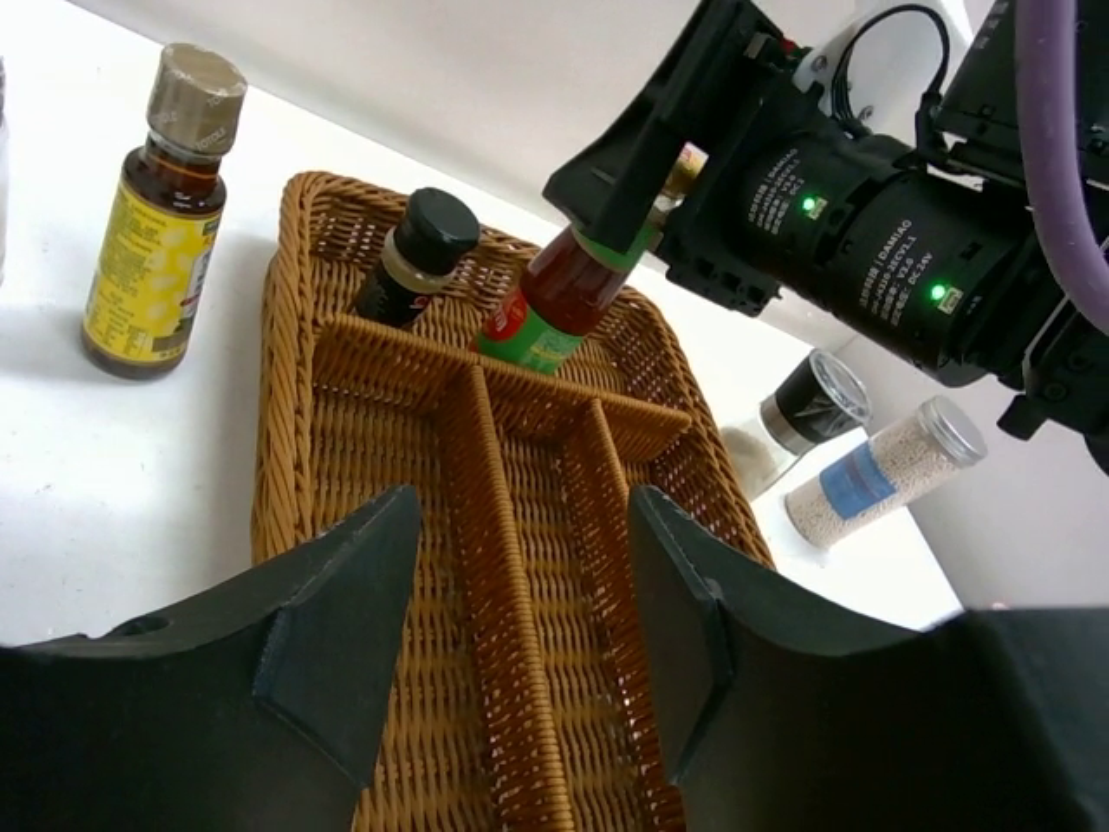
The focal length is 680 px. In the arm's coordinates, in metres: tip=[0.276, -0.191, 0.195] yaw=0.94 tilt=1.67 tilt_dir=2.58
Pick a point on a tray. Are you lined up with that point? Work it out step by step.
Tray: at (522, 723)
Where the gripper would land, going straight down: (262, 753)
Error right in the image: about 0.088 m
Error up in the image: about 0.017 m
Image right, in the arm's axes = (cos(yaw), sin(yaw)) = (cos(0.94), sin(0.94)) = (0.590, 0.808)
Image up, in the arm's axes = (-sin(yaw), cos(yaw)) = (-0.808, 0.590)
Move = error right * image right + error up * image up = 0.088 * (0.590, 0.808) + 0.017 * (-0.808, 0.590) = (0.038, 0.081) m
Target = tip + move = (0.276, -0.191) + (0.038, 0.081) = (0.314, -0.110) m
Length of the move = sqrt(0.038^2 + 0.081^2) = 0.089 m
Lined up (within 0.02 m)? 0.089 >= 0.02, so no
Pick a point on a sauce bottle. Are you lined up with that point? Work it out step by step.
Sauce bottle: at (567, 286)
Where the gripper would land, going straight down: (262, 753)
Error right in the image: about 0.061 m
Error up in the image: about 0.217 m
Image right, in the arm's axes = (cos(yaw), sin(yaw)) = (cos(0.94), sin(0.94)) = (0.590, 0.808)
Image up, in the arm's axes = (-sin(yaw), cos(yaw)) = (-0.808, 0.590)
Move = error right * image right + error up * image up = 0.061 * (0.590, 0.808) + 0.217 * (-0.808, 0.590) = (-0.139, 0.177) m
Target = tip + move = (0.276, -0.191) + (-0.139, 0.177) = (0.137, -0.014) m
Length of the move = sqrt((-0.139)^2 + 0.177^2) = 0.225 m
Lined up (within 0.02 m)? 0.225 >= 0.02, so no
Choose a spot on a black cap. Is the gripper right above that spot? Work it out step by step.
Black cap: at (437, 233)
Where the gripper would land, going straight down: (262, 753)
Error right in the image: about -0.012 m (measured parallel to the ground, though from here the point appears right of the landing spot)
Error up in the image: about 0.207 m
Image right, in the arm's axes = (cos(yaw), sin(yaw)) = (cos(0.94), sin(0.94)) = (0.590, 0.808)
Image up, in the arm's axes = (-sin(yaw), cos(yaw)) = (-0.808, 0.590)
Move = error right * image right + error up * image up = -0.012 * (0.590, 0.808) + 0.207 * (-0.808, 0.590) = (-0.174, 0.112) m
Target = tip + move = (0.276, -0.191) + (-0.174, 0.112) = (0.102, -0.079) m
Length of the move = sqrt((-0.174)^2 + 0.112^2) = 0.207 m
Lined up (within 0.02 m)? 0.207 >= 0.02, so no
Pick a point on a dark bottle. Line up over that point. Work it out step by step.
Dark bottle: at (156, 252)
Where the gripper would land, going straight down: (262, 753)
Error right in the image: about -0.112 m
Error up in the image: about 0.143 m
Image right, in the arm's axes = (cos(yaw), sin(yaw)) = (cos(0.94), sin(0.94)) = (0.590, 0.808)
Image up, in the arm's axes = (-sin(yaw), cos(yaw)) = (-0.808, 0.590)
Move = error right * image right + error up * image up = -0.112 * (0.590, 0.808) + 0.143 * (-0.808, 0.590) = (-0.182, -0.006) m
Target = tip + move = (0.276, -0.191) + (-0.182, -0.006) = (0.094, -0.197) m
Length of the move = sqrt((-0.182)^2 + (-0.006)^2) = 0.182 m
Lined up to begin with (within 0.02 m)? 0.182 >= 0.02, so no
